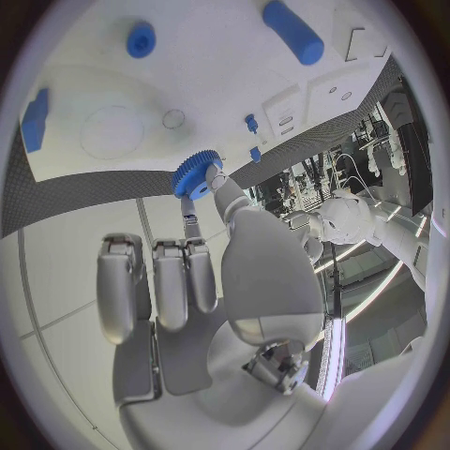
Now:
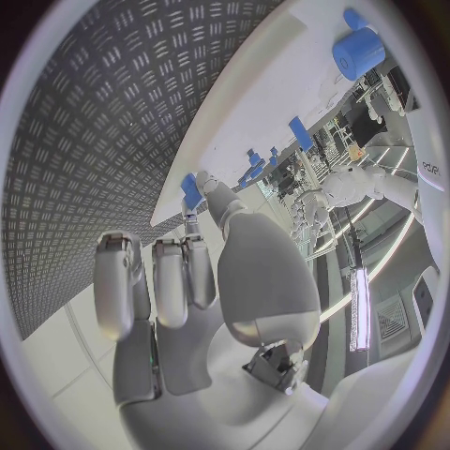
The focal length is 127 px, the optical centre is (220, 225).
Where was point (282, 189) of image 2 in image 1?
[269, 210]
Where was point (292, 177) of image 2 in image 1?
[280, 201]
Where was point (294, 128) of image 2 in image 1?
[277, 18]
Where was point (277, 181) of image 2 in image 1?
[265, 200]
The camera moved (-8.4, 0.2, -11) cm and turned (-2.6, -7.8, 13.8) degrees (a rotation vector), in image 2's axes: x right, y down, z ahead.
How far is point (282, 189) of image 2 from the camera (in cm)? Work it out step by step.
In image 1: (269, 210)
Lens distortion: too large to triangulate
Depth ~ 196.7 cm
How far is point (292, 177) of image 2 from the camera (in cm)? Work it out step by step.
In image 1: (280, 201)
Lens distortion: too large to triangulate
Depth ~ 185.5 cm
